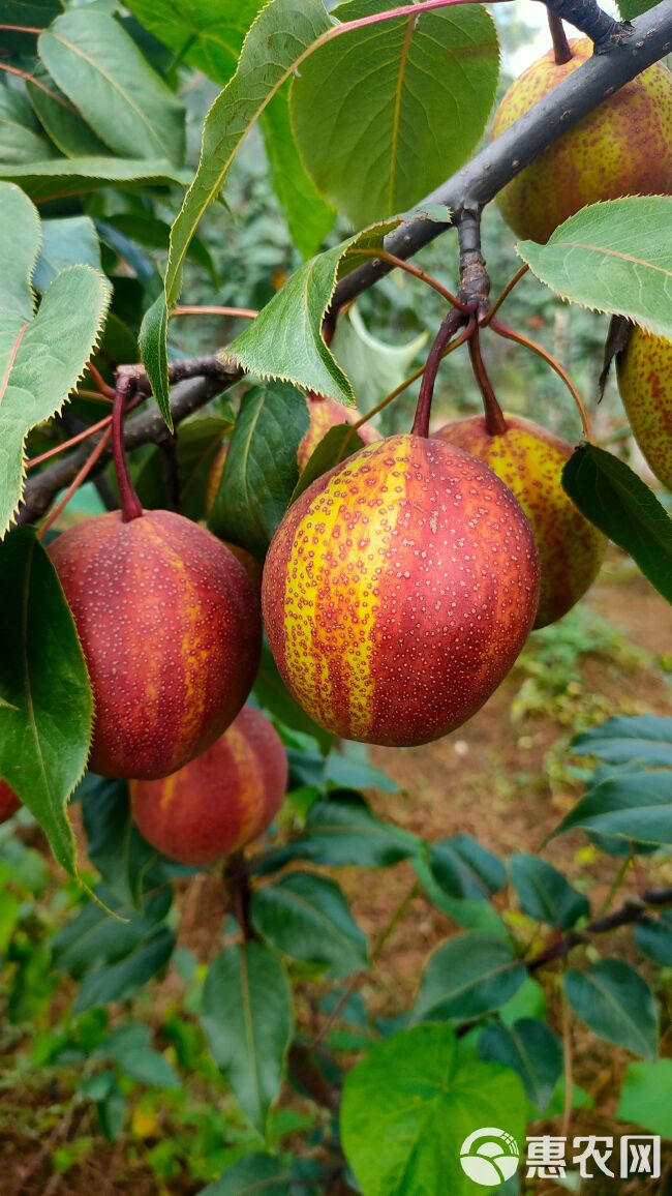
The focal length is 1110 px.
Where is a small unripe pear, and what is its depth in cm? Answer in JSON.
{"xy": [401, 591], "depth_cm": 25.3}
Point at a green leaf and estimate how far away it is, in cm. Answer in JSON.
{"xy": [249, 1024], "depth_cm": 48.3}
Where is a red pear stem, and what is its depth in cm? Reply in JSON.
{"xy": [120, 453], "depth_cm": 30.6}
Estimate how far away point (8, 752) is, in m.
0.288
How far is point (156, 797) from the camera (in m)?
0.425
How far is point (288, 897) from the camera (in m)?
0.527
